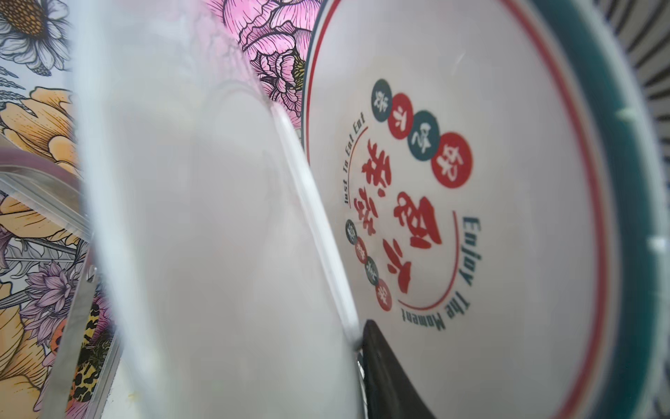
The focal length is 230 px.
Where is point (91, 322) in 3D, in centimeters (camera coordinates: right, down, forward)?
(-45.3, 21.8, 45.6)

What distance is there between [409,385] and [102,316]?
65.0 centimetres

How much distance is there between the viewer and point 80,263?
0.450 metres

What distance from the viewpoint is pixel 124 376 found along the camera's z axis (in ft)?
1.344

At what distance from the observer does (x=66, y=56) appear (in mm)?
284

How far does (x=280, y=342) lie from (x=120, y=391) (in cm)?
52.5

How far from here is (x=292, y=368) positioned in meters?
0.072

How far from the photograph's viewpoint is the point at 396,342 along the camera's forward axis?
0.335ft

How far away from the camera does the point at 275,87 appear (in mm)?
341

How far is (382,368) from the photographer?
0.071 meters

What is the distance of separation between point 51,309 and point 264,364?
559 millimetres

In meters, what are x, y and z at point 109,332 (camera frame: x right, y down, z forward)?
(-0.444, 0.251, 0.483)

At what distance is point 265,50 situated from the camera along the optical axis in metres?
0.306

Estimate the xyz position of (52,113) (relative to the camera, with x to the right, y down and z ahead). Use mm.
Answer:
(-382, -116, 329)

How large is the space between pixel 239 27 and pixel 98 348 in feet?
1.965

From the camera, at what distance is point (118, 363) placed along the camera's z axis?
422 mm

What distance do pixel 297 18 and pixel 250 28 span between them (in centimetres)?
5.9
